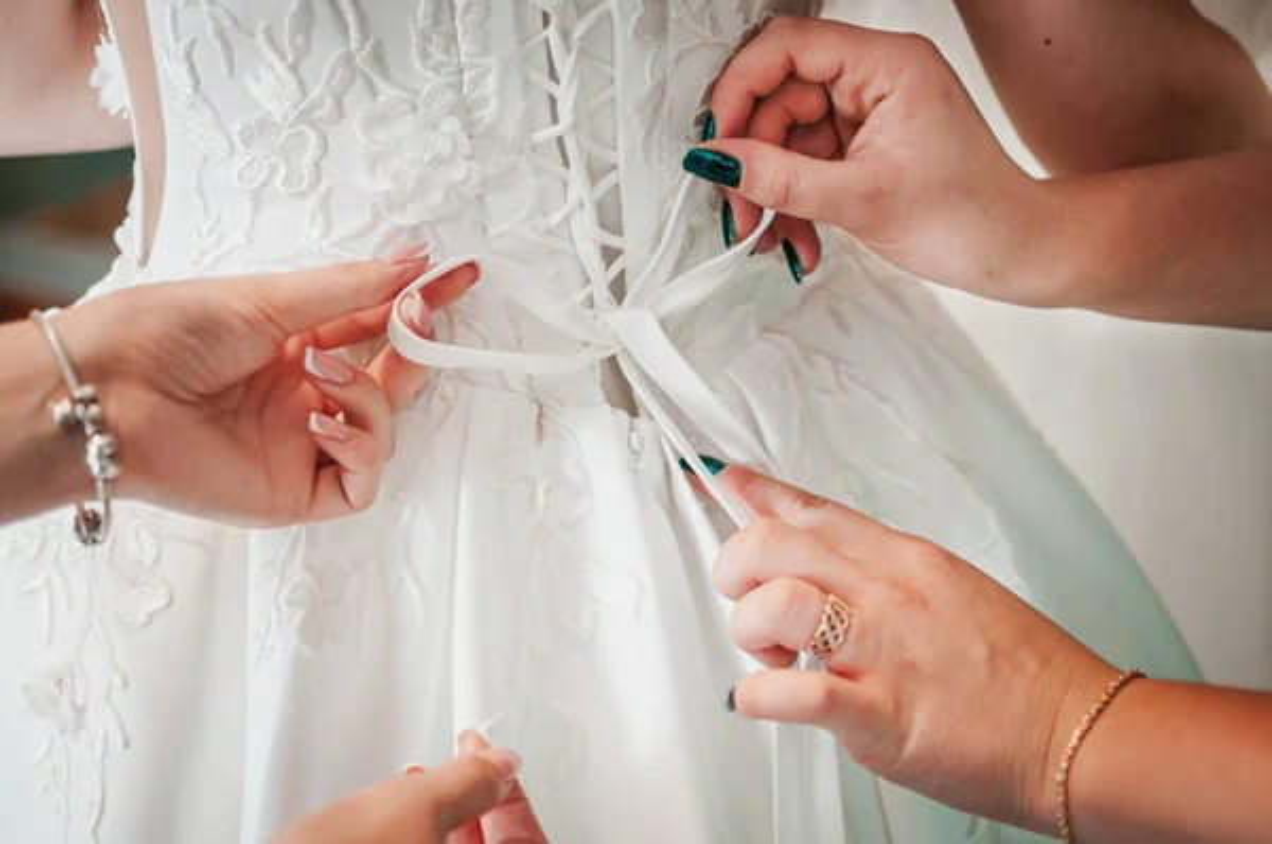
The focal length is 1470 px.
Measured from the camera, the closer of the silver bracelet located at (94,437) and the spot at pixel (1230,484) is the silver bracelet located at (94,437).
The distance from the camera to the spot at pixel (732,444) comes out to 55 cm.
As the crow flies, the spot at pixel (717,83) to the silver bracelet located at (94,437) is 25 cm.
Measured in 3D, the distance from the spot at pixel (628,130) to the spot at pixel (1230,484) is 35 cm.
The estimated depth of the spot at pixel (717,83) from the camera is 54 cm.
